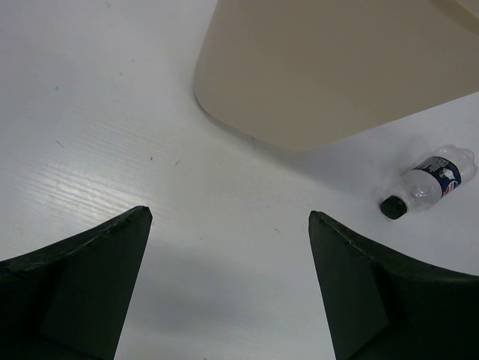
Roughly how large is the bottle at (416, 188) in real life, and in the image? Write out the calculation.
Real size ≈ 15.9 cm
Edge pixels: (382, 212), (472, 152)
Apparent size = √((472 - 382)² + (212 - 152)²) = 108 px
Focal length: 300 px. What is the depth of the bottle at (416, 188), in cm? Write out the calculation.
Distance from the camera = focal length · real size / apparent size = 300 · 15.9 / 108 = 44.2 cm
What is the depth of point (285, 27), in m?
0.184
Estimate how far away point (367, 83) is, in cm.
20.6
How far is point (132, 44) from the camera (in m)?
0.328
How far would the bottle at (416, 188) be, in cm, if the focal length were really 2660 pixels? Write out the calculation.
Distance from the camera = focal length · real size / apparent size = 2660 · 15.9 / 108 = 391.6 cm
